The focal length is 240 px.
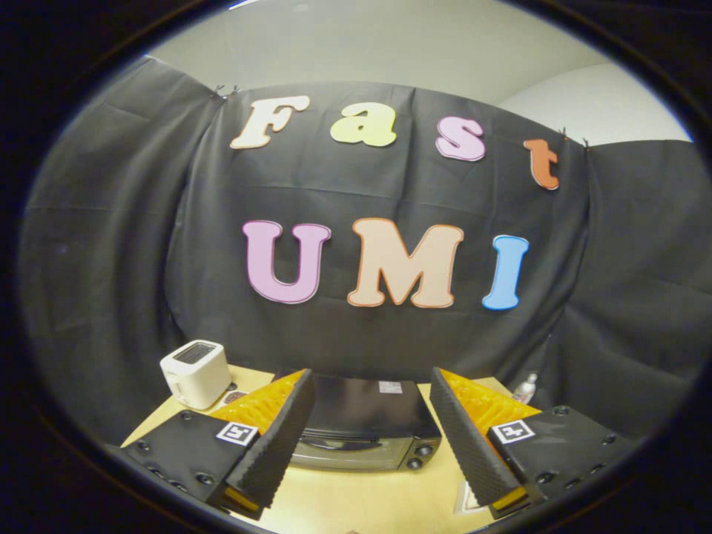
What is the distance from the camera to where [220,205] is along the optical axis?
0.759 metres

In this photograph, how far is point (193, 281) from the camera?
77.3 cm

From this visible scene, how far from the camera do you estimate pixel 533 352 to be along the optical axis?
803 mm

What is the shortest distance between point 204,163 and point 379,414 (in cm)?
109.7

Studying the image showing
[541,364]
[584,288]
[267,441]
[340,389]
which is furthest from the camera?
[541,364]

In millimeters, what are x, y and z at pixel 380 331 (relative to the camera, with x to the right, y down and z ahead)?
(76, 243, 766)

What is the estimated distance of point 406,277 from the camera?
743 mm

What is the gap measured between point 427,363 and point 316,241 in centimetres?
61.2

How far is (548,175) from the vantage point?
2.308 feet

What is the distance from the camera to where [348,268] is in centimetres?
75.0

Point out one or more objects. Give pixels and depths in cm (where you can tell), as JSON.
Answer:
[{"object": "black toaster oven", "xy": [365, 430], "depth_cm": 33.0}, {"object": "table", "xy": [359, 500]}, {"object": "white toaster", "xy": [196, 373], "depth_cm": 47.2}]

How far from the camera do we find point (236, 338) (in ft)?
2.581

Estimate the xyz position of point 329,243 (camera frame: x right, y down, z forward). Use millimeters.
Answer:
(-82, -83, 748)

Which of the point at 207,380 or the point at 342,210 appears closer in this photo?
the point at 207,380

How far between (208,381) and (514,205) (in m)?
1.193

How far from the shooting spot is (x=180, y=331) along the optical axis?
0.807 meters

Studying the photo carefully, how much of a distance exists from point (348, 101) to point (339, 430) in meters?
1.124

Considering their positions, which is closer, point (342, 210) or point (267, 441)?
point (267, 441)
